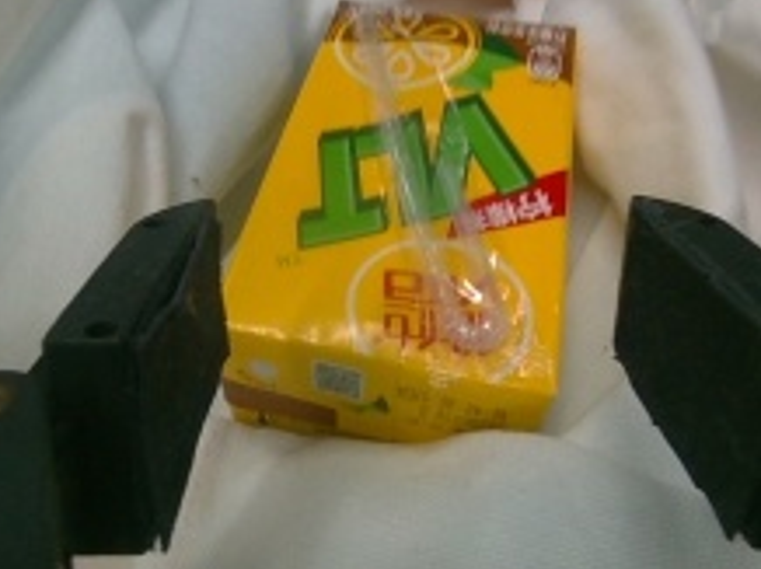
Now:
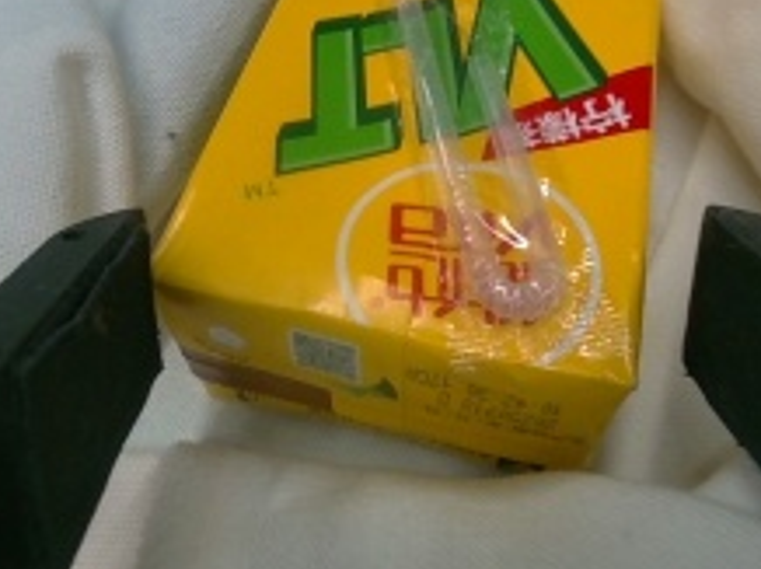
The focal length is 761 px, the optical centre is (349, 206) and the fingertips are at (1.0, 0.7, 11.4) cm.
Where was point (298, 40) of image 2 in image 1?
[308, 145]
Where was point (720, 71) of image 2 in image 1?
[613, 164]
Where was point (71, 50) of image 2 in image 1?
[137, 110]
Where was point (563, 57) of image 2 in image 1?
[504, 162]
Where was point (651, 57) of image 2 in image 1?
[566, 161]
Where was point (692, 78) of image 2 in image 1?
[594, 168]
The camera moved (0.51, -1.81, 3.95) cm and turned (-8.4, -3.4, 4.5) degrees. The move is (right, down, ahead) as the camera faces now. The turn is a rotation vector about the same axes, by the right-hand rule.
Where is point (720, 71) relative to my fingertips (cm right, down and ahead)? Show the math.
Same point in image 1: (613, 164)
Lens distortion: small
With the camera's turn undone = (613, 164) rotated by (8.4, 3.4, -4.5) degrees = (662, 25)
Parallax in x = 662 - 720 = -58 px
Pixels from centre = 662 - 349 = 313 px
Depth = (focal length · move right - pixels from centre · move ahead) / parallax = (761 · 0.51 - 313 · 3.95) / (-58) = (388.11 - 1236.35) / (-58) = -848.24 / (-58) = 14.6 cm
Right of the camera = (x - centre x) · depth / focal length = (720 - 349) · 14.6 / 761 = 7.1 cm
Down from the camera = (y - centre y) · depth / focal length = (71 - 206) · 14.6 / 761 = -2.6 cm
Offset = (right, down, depth) - fingertips = (7.1, -2.6, 14.6) - (1.0, 0.7, 11.4) = (6.1, -3.3, 3.2) cm
Would the fingertips close on that exact spot? no
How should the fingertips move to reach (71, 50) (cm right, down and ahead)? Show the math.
Same point in image 1: (137, 110)
Lens distortion: small
With the camera's turn undone = (137, 110) rotated by (8.4, 3.4, -4.5) degrees = (168, 12)
Parallax in x = 168 - 71 = 97 px
Pixels from centre = 168 - 349 = -181 px
Depth = (focal length · move right - pixels from centre · move ahead) / parallax = (761 · 0.51 - (-181) · 3.95) / 97 = (388.11 - (-714.95)) / 97 = 1103.06 / 97 = 11.4 cm
Right of the camera = (x - centre x) · depth / focal length = (71 - 349) · 11.4 / 761 = -4.2 cm
Down from the camera = (y - centre y) · depth / focal length = (50 - 206) · 11.4 / 761 = -2.3 cm
Offset = (right, down, depth) - fingertips = (-4.2, -2.3, 11.4) - (1.0, 0.7, 11.4) = (-5.2, -3.0, 0.0) cm
Would the fingertips close on that exact spot? no
